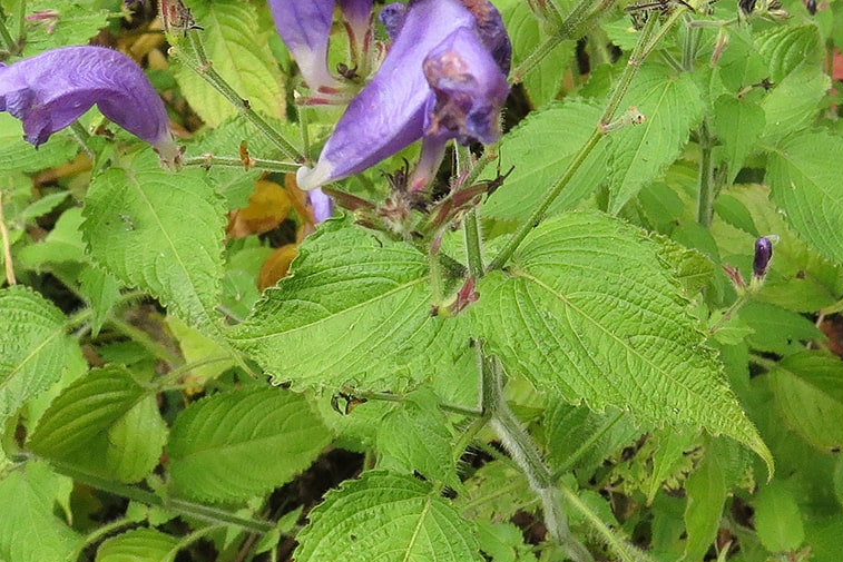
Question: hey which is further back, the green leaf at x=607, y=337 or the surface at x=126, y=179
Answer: the surface at x=126, y=179

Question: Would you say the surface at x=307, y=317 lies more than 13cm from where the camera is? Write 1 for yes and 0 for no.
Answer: 1

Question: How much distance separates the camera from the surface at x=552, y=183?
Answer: 21.9cm

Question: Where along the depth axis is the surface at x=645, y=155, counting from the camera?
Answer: 20.8cm

